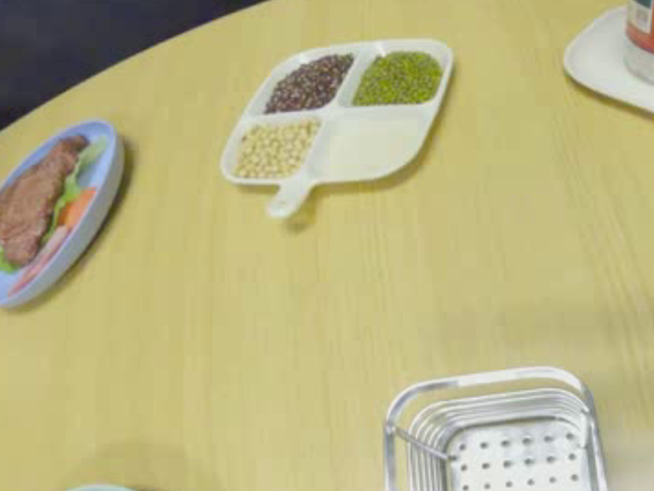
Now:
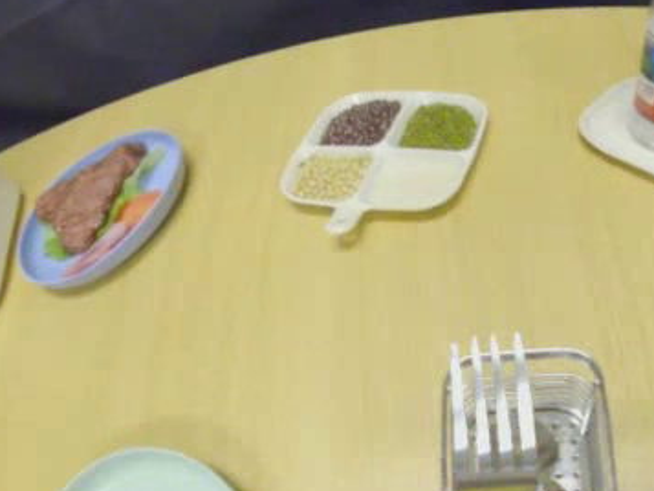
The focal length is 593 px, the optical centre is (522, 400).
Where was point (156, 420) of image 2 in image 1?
[113, 445]
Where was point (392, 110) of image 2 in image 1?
[344, 66]
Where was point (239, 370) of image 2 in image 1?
[190, 384]
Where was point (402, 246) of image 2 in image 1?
[360, 223]
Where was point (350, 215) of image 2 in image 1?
[297, 192]
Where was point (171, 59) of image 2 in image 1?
[119, 41]
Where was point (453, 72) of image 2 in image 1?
[413, 16]
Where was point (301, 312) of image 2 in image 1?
[252, 309]
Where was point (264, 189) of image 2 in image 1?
[207, 171]
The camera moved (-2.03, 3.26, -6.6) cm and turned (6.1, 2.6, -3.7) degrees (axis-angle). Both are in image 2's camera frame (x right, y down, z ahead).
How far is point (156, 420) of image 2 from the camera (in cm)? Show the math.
In image 1: (113, 445)
Lens distortion: too large to triangulate
Depth by eye ≈ 36.5 cm
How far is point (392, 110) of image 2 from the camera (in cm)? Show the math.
In image 1: (344, 66)
Lens distortion: too large to triangulate
Depth by eye ≈ 45.9 cm
